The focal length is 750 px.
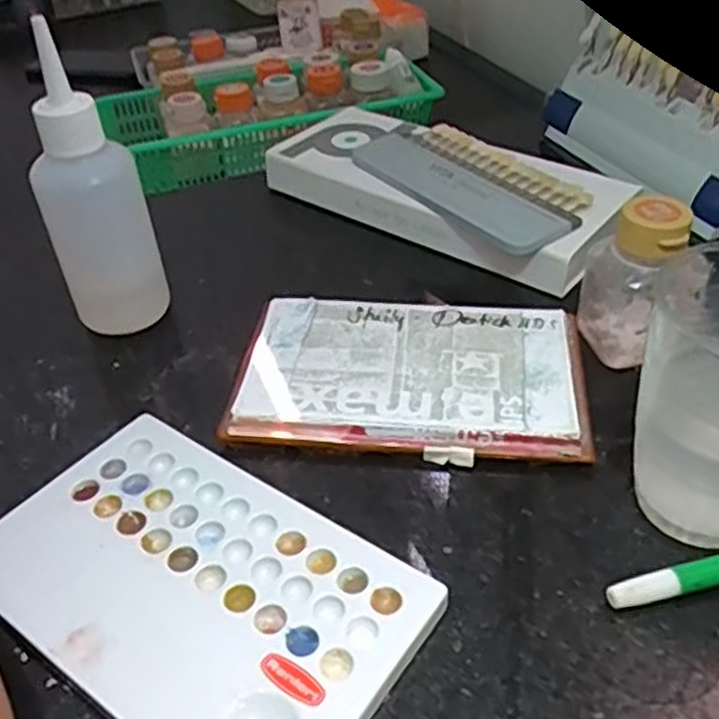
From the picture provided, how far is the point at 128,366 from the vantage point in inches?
14.43

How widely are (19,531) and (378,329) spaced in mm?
173

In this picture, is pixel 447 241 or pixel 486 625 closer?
pixel 486 625

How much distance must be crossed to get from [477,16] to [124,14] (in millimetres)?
502

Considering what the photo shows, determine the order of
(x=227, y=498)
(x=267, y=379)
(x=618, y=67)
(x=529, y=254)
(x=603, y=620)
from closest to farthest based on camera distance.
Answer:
(x=603, y=620) → (x=227, y=498) → (x=267, y=379) → (x=529, y=254) → (x=618, y=67)

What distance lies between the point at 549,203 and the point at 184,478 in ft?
0.801

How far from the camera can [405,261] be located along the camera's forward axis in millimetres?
426

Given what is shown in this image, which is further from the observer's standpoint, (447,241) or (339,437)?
(447,241)

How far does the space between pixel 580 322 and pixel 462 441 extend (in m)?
0.100

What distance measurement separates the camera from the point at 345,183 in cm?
45.2

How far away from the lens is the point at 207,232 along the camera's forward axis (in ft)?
1.495

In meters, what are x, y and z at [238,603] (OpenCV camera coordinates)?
(-0.040, 0.082, 0.250)

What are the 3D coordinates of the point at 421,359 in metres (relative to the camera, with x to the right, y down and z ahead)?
(0.028, 0.000, 0.335)

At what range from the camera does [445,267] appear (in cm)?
42.1

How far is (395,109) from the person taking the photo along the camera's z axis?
2.094 feet

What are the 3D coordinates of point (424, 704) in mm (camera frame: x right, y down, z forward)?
(20, 107, 232)

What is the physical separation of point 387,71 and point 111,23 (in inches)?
22.70

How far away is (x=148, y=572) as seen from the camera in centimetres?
26.1

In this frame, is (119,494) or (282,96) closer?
(119,494)

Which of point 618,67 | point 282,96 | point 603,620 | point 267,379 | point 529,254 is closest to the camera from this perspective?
point 603,620

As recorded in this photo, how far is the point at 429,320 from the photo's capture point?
35.6cm

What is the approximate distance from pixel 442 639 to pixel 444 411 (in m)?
0.095

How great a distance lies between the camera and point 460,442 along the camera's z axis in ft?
0.994
